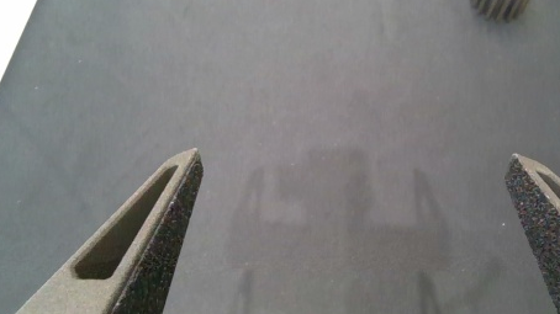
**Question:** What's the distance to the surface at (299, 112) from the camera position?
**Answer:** Around 28.4 centimetres

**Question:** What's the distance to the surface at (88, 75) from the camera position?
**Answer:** Around 31.7 centimetres

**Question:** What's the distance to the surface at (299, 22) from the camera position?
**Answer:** Around 32.1 centimetres

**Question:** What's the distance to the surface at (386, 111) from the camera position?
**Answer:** Around 27.7 centimetres

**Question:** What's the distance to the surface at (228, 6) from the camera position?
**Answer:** Around 33.5 centimetres

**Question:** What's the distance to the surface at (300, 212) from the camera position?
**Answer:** Around 25.1 centimetres

